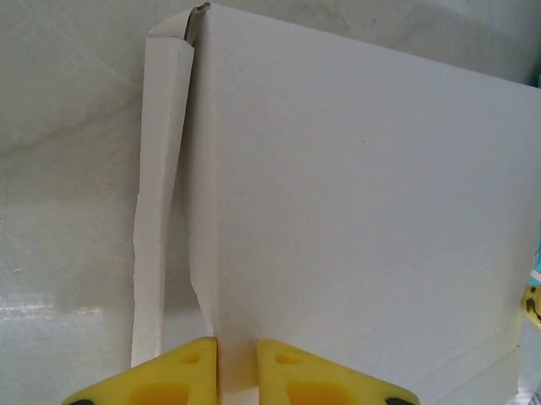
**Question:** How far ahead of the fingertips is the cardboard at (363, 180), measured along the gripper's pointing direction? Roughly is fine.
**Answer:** The cardboard at (363, 180) is 2 in ahead.

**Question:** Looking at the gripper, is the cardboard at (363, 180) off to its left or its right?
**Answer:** I'd say right.

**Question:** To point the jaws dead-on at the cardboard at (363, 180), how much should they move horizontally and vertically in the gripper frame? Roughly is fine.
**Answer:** Go 2 in right and 1 in up.

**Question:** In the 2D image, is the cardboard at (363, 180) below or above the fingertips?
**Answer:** In the 2D image, the cardboard at (363, 180) is above the fingertips.

